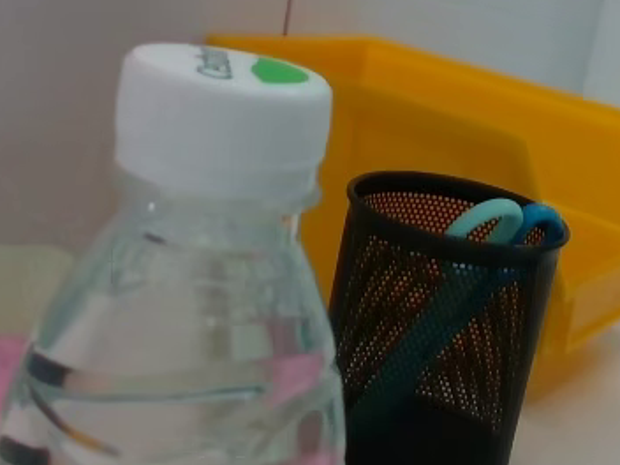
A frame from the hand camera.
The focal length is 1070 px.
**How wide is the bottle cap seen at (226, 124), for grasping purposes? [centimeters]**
3.1 centimeters

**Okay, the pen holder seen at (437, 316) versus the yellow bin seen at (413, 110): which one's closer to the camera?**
The pen holder

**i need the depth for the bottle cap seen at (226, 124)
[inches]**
6.0 inches

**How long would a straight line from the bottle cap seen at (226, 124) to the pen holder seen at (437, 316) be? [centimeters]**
21.9 centimeters

